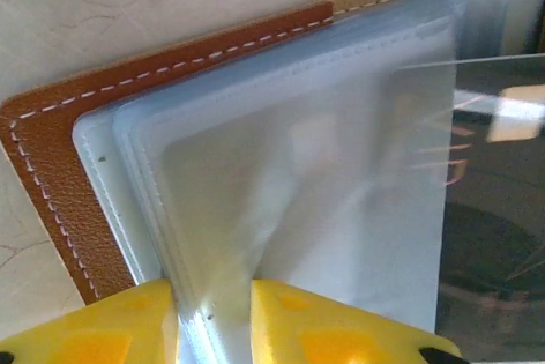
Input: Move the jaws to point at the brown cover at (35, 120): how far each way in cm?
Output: left: 2.9 / up: 4.2
